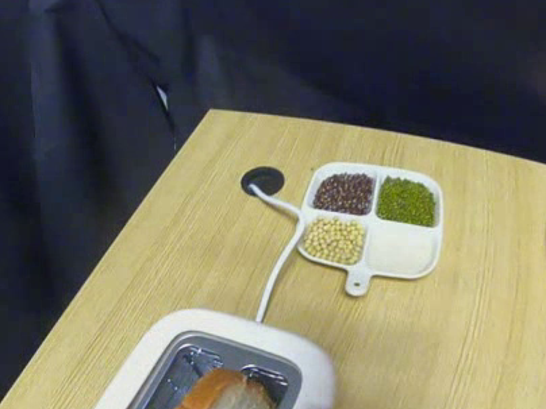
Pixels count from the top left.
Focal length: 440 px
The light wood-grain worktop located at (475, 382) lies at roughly 0.354 m from the camera.
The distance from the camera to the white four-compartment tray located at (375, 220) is 0.482 m.
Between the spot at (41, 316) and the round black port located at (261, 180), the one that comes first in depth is the round black port located at (261, 180).
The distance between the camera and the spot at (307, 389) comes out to 0.211 m.
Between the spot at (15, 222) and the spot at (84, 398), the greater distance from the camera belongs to the spot at (15, 222).
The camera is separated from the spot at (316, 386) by 0.212 m.
